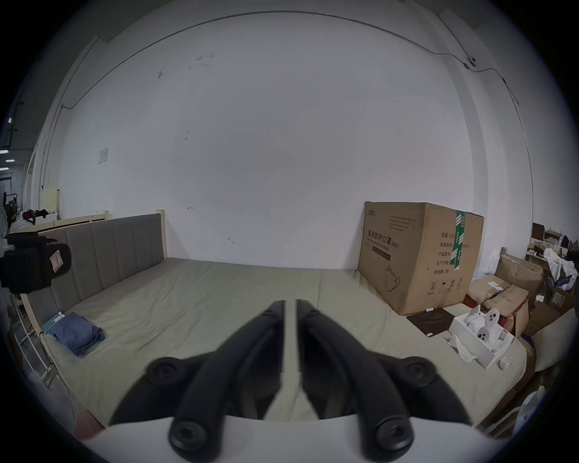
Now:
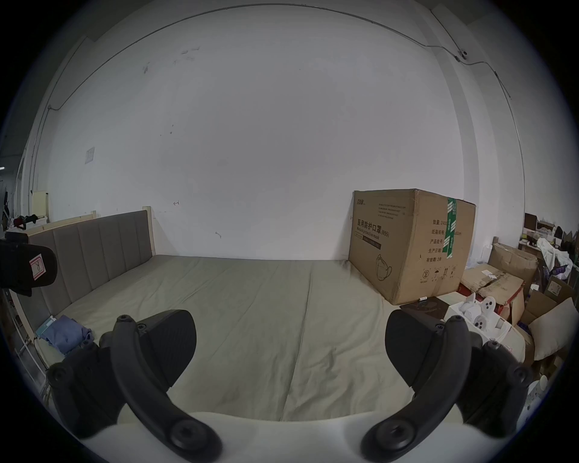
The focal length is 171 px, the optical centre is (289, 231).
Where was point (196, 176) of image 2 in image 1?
[210, 182]
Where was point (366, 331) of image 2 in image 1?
[373, 340]
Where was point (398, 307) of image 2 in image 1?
[405, 317]
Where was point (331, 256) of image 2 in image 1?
[341, 266]
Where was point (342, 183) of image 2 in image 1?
[354, 194]
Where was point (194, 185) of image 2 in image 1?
[208, 192]
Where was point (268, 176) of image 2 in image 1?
[282, 185]
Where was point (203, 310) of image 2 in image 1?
[216, 315]
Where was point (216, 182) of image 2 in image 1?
[230, 189]
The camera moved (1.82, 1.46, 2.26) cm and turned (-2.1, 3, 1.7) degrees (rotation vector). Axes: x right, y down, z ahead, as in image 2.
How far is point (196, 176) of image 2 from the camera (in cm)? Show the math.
Match in image 1: (210, 182)
Lens distortion: too large to triangulate
Depth by eye ≈ 103.4 cm
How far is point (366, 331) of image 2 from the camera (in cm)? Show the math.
Match in image 1: (373, 340)
Lens distortion: too large to triangulate
Depth by eye ≈ 47.4 cm
